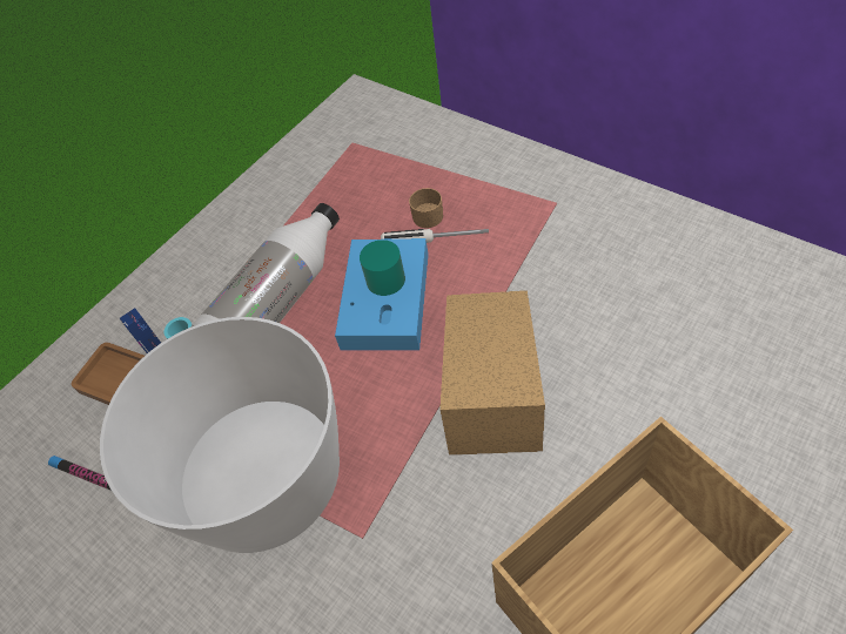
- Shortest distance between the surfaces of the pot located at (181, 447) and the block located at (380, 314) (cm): 6.6
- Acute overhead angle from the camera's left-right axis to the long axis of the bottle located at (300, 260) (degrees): 60
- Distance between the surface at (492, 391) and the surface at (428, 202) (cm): 32.1
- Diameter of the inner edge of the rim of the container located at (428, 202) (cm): 3.6
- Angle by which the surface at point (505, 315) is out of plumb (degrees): 64
